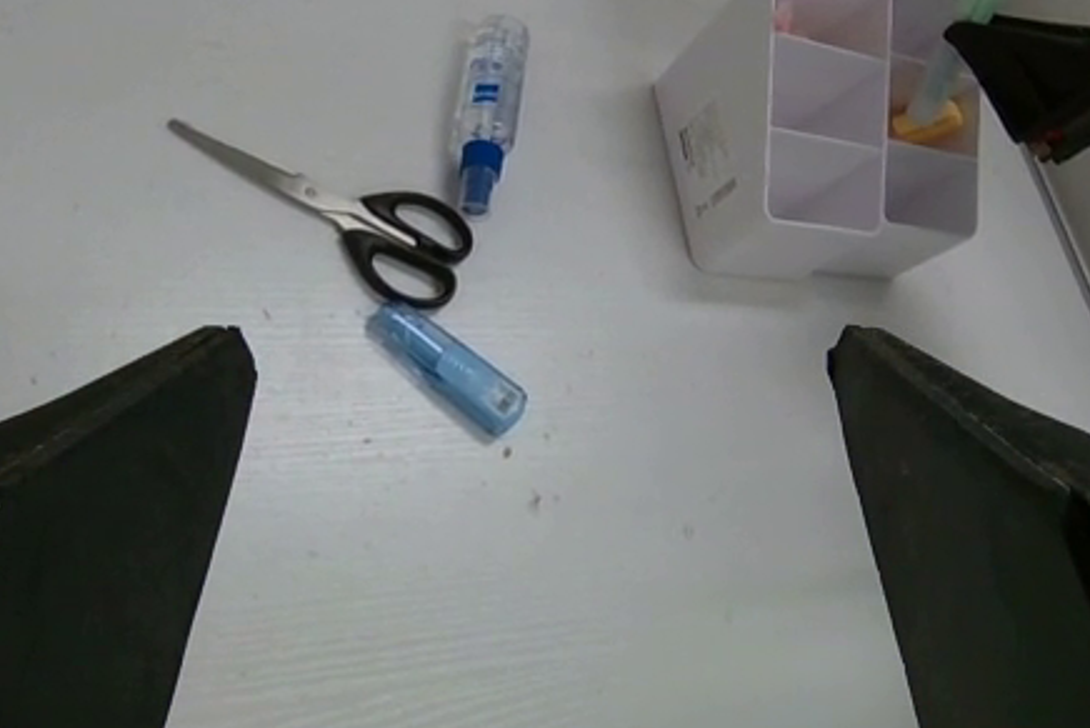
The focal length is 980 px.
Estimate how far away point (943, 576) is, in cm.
10.8
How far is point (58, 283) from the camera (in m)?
0.40
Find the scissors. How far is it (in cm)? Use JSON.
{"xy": [336, 208], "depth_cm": 48.1}
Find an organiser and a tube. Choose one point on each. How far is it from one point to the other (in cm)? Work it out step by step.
Organiser: pixel (736, 161), depth ≈ 56.4 cm
Tube: pixel (443, 371), depth ≈ 46.4 cm
Gap in the image plane ≈ 18.8 cm
Depth gap = 56.4 - 46.4 = 10.0 cm
Straight-line distance = √(gap in the image plane² + depth gap²) = √(18.8² + 10.0²) = 21.3 cm
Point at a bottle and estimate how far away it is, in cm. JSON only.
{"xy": [491, 103], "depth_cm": 53.1}
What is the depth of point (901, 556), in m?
0.12
